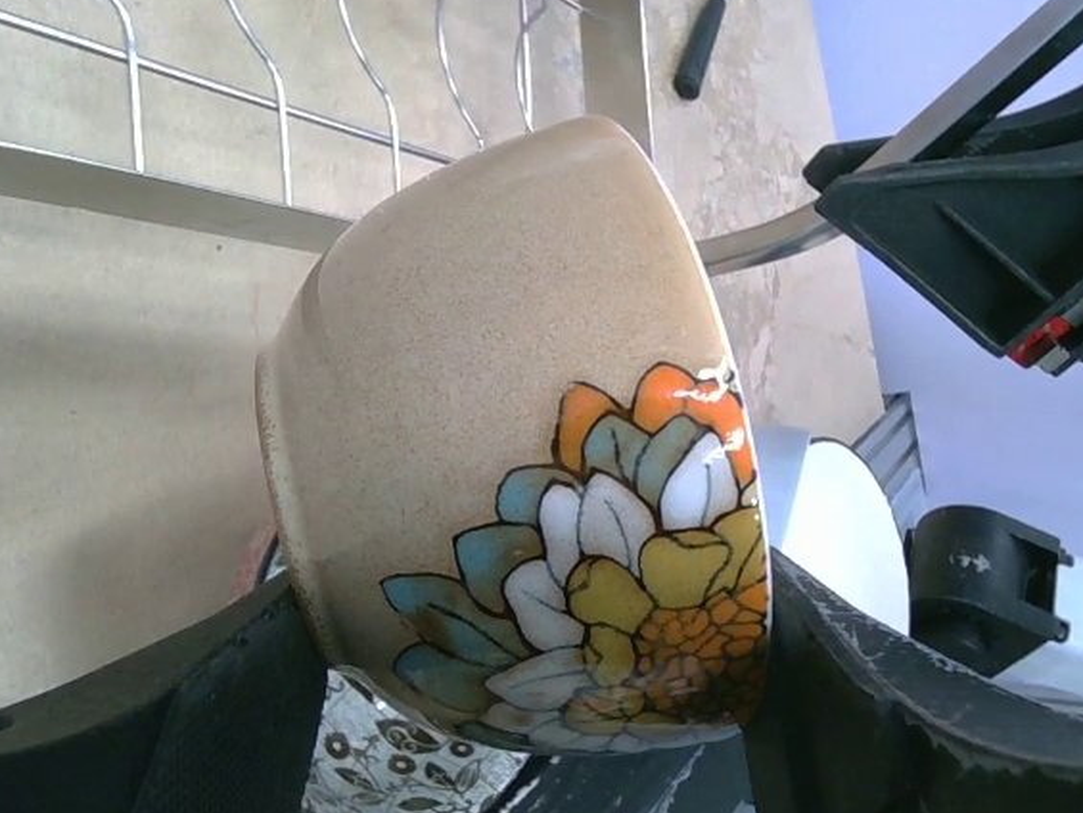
> How wide should I open the fingers to get around the tan bowl? [metres] Tell me briefly.
Roughly 0.063 metres.
